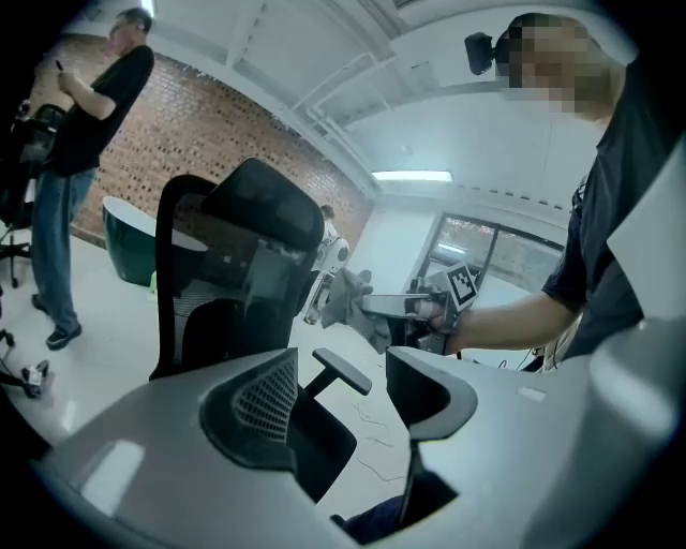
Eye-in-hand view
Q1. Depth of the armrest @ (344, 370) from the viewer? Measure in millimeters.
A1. approximately 511 mm

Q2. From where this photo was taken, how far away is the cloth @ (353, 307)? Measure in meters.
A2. approximately 0.208 m

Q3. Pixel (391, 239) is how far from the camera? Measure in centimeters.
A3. approximately 295.1 cm

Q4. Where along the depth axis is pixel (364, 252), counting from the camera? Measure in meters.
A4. approximately 3.264 m

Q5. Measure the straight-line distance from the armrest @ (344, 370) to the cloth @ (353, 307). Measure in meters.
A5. approximately 0.422 m

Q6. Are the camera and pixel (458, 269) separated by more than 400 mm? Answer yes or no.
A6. no

